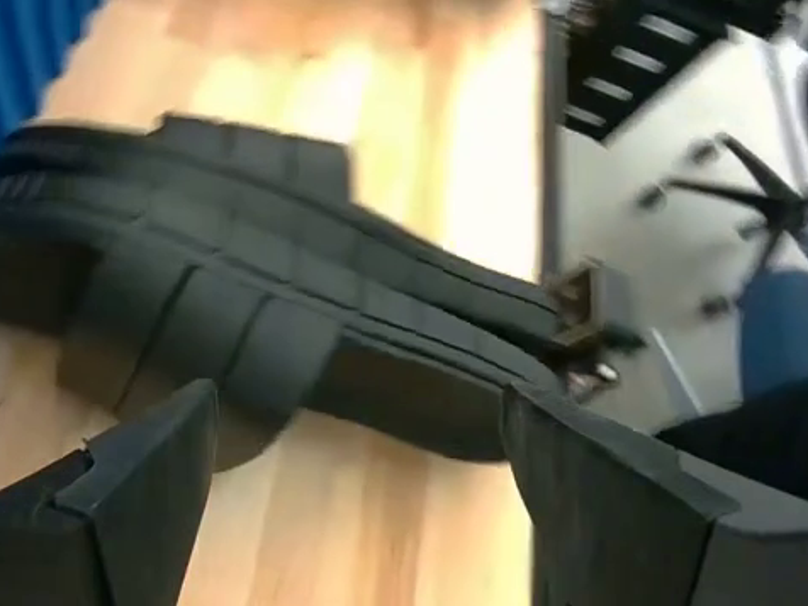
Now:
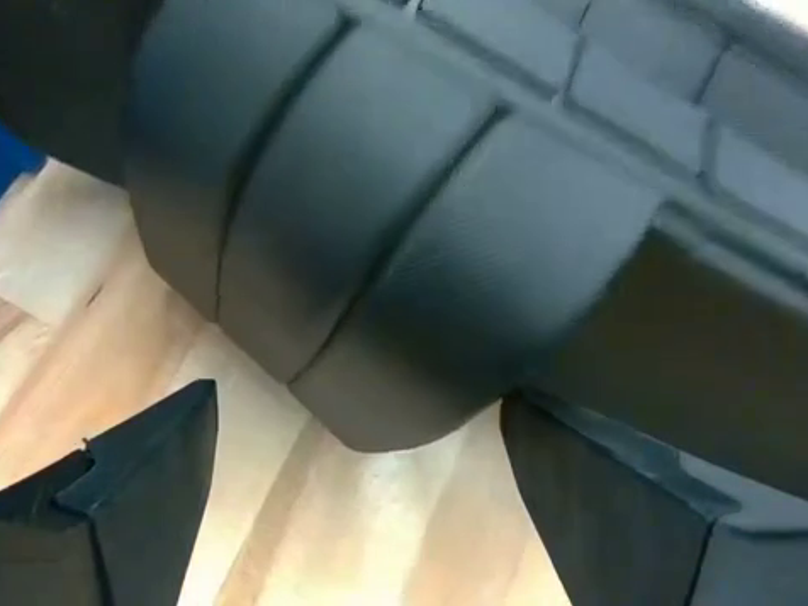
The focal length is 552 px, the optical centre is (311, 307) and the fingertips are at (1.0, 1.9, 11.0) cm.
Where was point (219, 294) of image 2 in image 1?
[127, 391]
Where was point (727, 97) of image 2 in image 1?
[366, 264]
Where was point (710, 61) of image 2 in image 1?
[354, 244]
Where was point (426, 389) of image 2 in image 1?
[251, 427]
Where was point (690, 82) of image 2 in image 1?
[346, 257]
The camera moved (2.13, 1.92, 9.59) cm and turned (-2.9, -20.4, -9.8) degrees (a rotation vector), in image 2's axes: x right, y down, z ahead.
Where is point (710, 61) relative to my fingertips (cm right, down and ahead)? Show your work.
Same point in image 1: (354, 244)
Lens distortion: small
Without the rotation = (354, 244) rotated by (2.9, 20.4, 9.8) degrees = (581, 235)
Shift in y = 235 - 61 = 174 px
Pixels from centre = 235 - 307 = -72 px
Depth = (focal length * move down - pixels from centre * move ahead) / shift = (552 * 1.92 - (-72) * 9.59) / 174 = (1059.84 - (-690.48)) / 174 = 1750.32 / 174 = 10.1 cm
Right of the camera = (x - centre x) * depth / focal length = (710 - 311) * 10.1 / 552 = 7.3 cm
Down from the camera = (y - centre y) * depth / focal length = (61 - 307) * 10.1 / 552 = -4.5 cm
From the fingertips = (right, down, depth) - fingertips = (7.3, -4.5, 10.1) - (1.0, 1.9, 11.0) = (6.3, -6.4, -0.9) cm
Is that point where the fingertips would close? no
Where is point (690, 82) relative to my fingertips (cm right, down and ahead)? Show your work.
Same point in image 1: (346, 257)
Lens distortion: small
Without the rotation = (346, 257) rotated by (2.9, 20.4, 9.8) degrees = (569, 248)
Shift in y = 248 - 82 = 166 px
Pixels from centre = 248 - 307 = -59 px
Depth = (focal length * move down - pixels from centre * move ahead) / shift = (552 * 1.92 - (-59) * 9.59) / 166 = (1059.84 - (-565.81)) / 166 = 1625.65 / 166 = 9.8 cm
Right of the camera = (x - centre x) * depth / focal length = (690 - 311) * 9.8 / 552 = 6.7 cm
Down from the camera = (y - centre y) * depth / focal length = (82 - 307) * 9.8 / 552 = -4.0 cm
From the fingertips = (right, down, depth) - fingertips = (6.7, -4.0, 9.8) - (1.0, 1.9, 11.0) = (5.7, -5.9, -1.2) cm
Is that point where the fingertips would close? no
